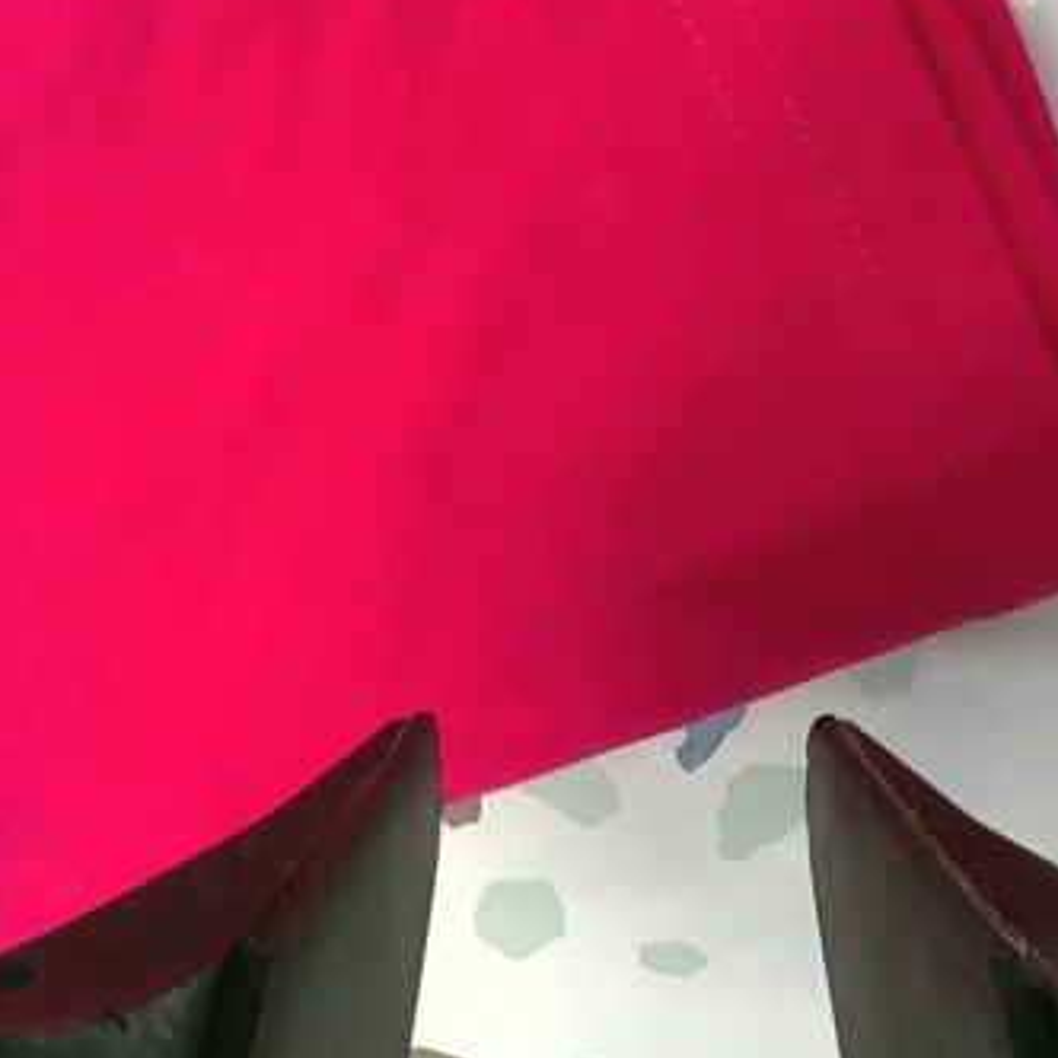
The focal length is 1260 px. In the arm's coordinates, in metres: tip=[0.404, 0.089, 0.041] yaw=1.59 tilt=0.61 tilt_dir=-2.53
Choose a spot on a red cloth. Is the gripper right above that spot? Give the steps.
Red cloth: pixel (227, 291)
Spot straight below the gripper: (696, 658)
Gap right in the picture ~ -0.069 m
Gap up in the picture ~ 0.046 m
Picture right, in the arm's axes = (cos(yaw), sin(yaw)) = (cos(1.59), sin(1.59)) = (-0.019, 1.000)
Picture up, in the arm's axes = (-sin(yaw), cos(yaw)) = (-1.000, -0.019)
Move = gap right * picture right + gap up * picture up = -0.069 * (-0.019, 1.000) + 0.046 * (-1.000, -0.019) = (-0.045, -0.070) m
Goal = tip + move = (0.404, 0.089) + (-0.045, -0.070) = (0.359, 0.019) m
Distance to move = sqrt((-0.045)**2 + (-0.070)**2) = 0.083 m
Lined up (within 0.02 m)? 0.083 >= 0.02, so no
